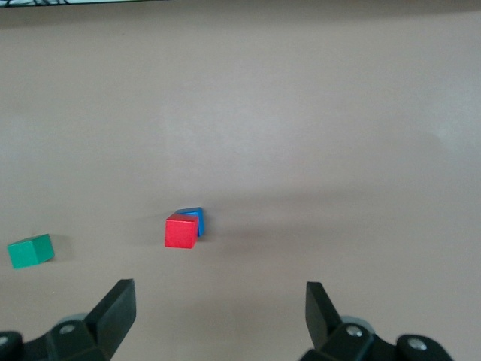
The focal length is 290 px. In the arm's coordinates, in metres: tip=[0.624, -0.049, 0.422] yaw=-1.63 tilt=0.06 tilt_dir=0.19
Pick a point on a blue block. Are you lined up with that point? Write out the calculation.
Blue block: at (196, 210)
Where the gripper would land: (238, 199)
Error right in the image ≈ -0.080 m
Error up in the image ≈ -0.018 m
Image right, in the arm's axes = (cos(yaw), sin(yaw)) = (cos(-1.63), sin(-1.63)) = (-0.059, -0.998)
Image up, in the arm's axes = (-sin(yaw), cos(yaw)) = (0.998, -0.059)
Move = error right × image right + error up × image up = -0.080 × (-0.059, -0.998) + (-0.018) × (0.998, -0.059) = (-0.013, 0.081) m
Goal = tip + move = (0.624, -0.049) + (-0.013, 0.081) = (0.611, 0.032) m
Distance to move = √((-0.013)² + 0.081²) = 0.082 m
Lined up (within 0.02 m)? 0.082 ≥ 0.02, so no
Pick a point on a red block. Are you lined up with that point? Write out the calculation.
Red block: at (181, 227)
Where the gripper would land: (238, 199)
Error right in the image ≈ -0.095 m
Error up in the image ≈ -0.035 m
Image right, in the arm's axes = (cos(yaw), sin(yaw)) = (cos(-1.63), sin(-1.63)) = (-0.059, -0.998)
Image up, in the arm's axes = (-sin(yaw), cos(yaw)) = (0.998, -0.059)
Move = error right × image right + error up × image up = -0.095 × (-0.059, -0.998) + (-0.035) × (0.998, -0.059) = (-0.029, 0.097) m
Goal = tip + move = (0.624, -0.049) + (-0.029, 0.097) = (0.595, 0.048) m
Distance to move = √((-0.029)² + 0.097²) = 0.101 m
Lined up (within 0.02 m)? 0.101 ≥ 0.02, so no
